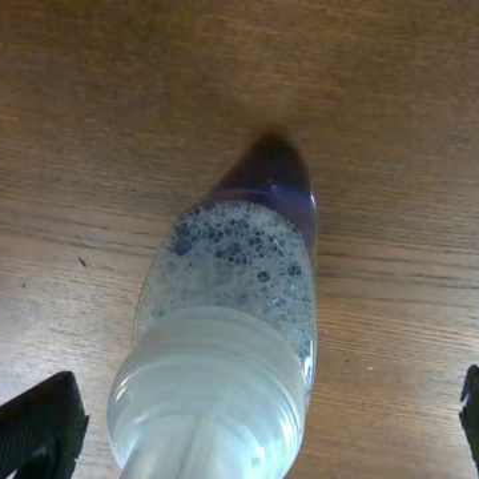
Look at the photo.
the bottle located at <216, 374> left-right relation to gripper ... left
